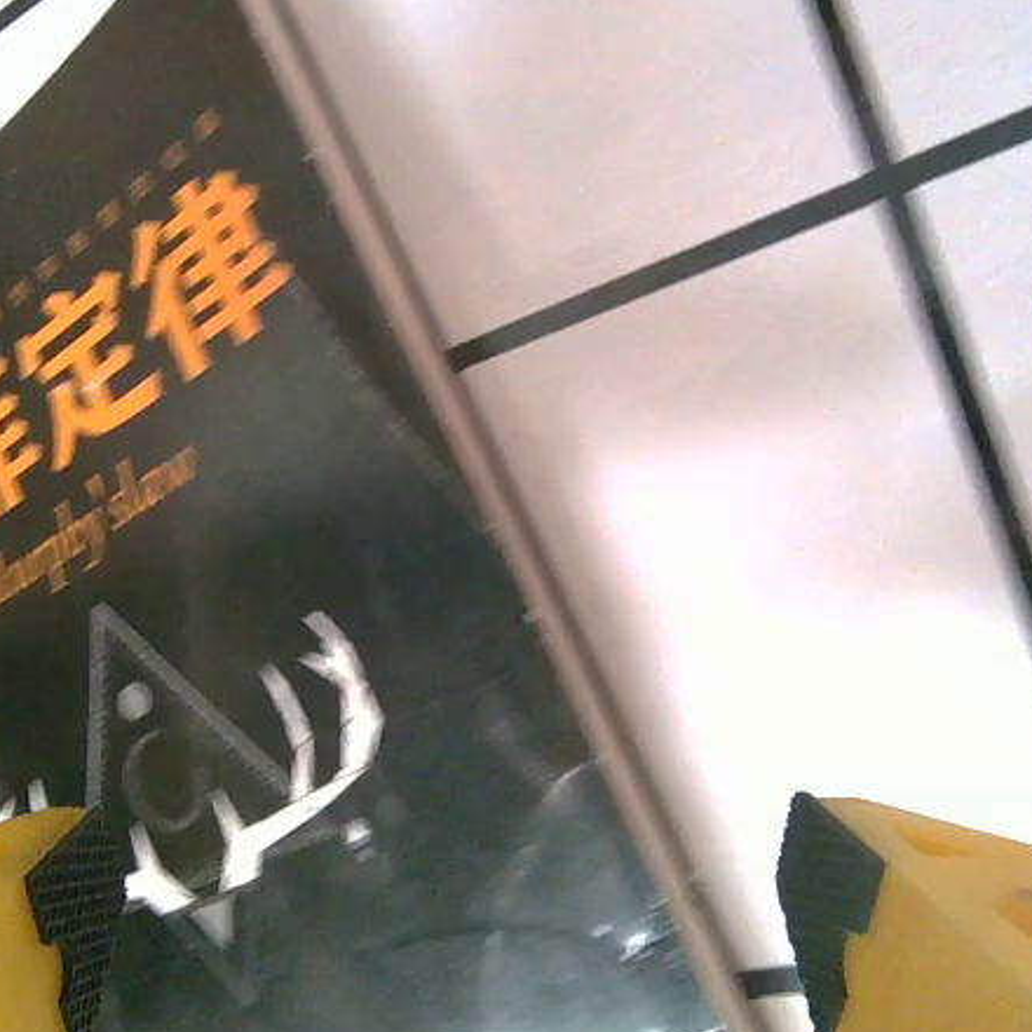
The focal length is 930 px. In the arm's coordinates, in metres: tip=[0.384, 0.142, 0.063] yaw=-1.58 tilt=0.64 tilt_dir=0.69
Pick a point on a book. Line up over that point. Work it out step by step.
Book: pixel (219, 643)
Where the gripper would land: (560, 767)
Offset right in the image ≈ -0.055 m
Offset up in the image ≈ 0.014 m
Image right, in the arm's axes = (cos(yaw), sin(yaw)) = (cos(-1.58), sin(-1.58)) = (-0.009, -1.000)
Image up, in the arm's axes = (-sin(yaw), cos(yaw)) = (1.000, -0.009)
Move = offset right * image right + offset up * image up = -0.055 * (-0.009, -1.000) + 0.014 * (1.000, -0.009) = (0.014, 0.055) m
Target = tip + move = (0.384, 0.142) + (0.014, 0.055) = (0.398, 0.197) m
Length of the move = sqrt(0.014^2 + 0.055^2) = 0.057 m
Lined up before the move (within 0.02 m)? 0.057 >= 0.02, so no
